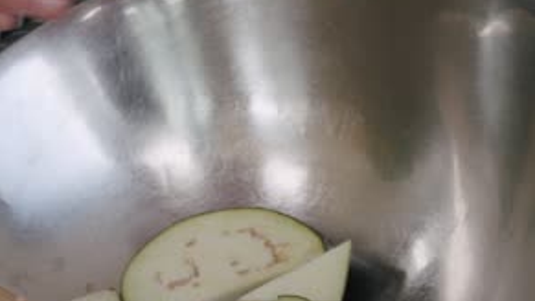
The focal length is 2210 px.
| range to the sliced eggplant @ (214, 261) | 111.1 cm. |
